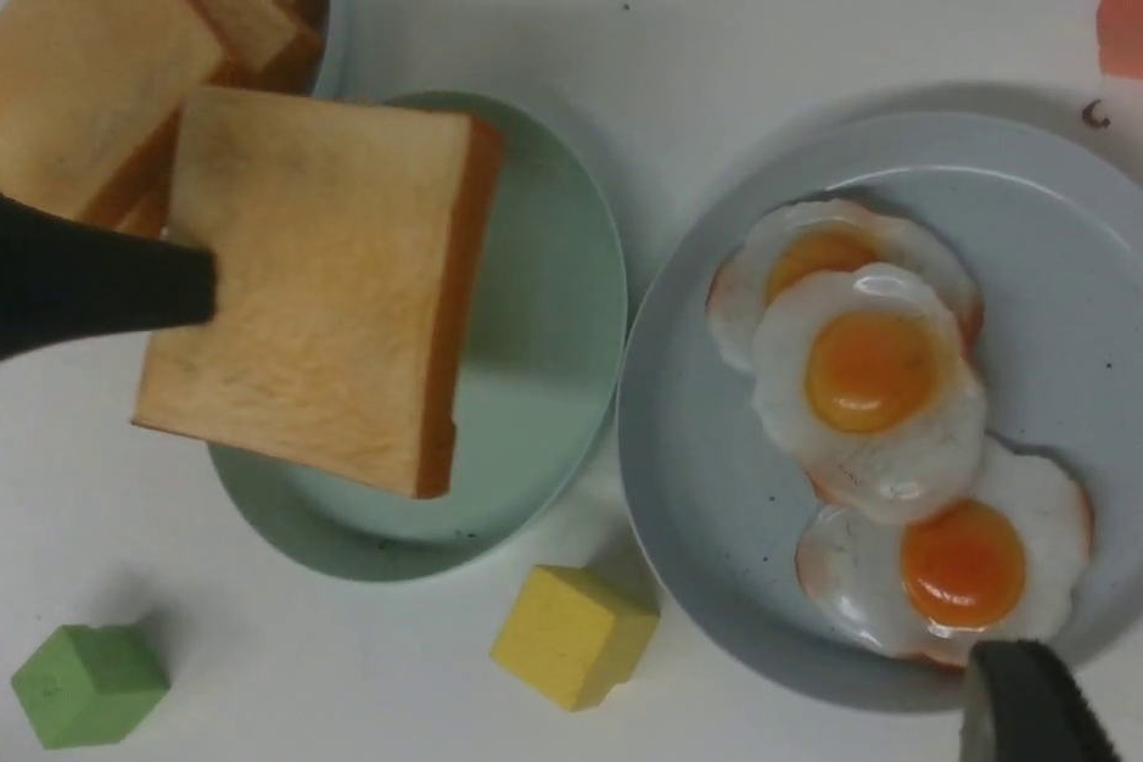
In relation to the yellow cube at pixel (x=576, y=631), is the green block at pixel (x=89, y=683) right or left in the image? Return JSON.
Answer:
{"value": "left"}
Compared to the green block at pixel (x=89, y=683), which way vertically is the mint-green plate at pixel (x=359, y=533) in the image, down or up? Return JSON.
Answer:
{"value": "up"}
Assess: is the yellow cube at pixel (x=576, y=631) narrow enough for a finger spread of 0.02 m? Return JSON.
Answer:
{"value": false}
To get the mint-green plate at pixel (x=359, y=533) to the horizontal middle of the wrist-camera image, which way does it need to be moved sideways? Return JSON.
Answer:
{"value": "right"}
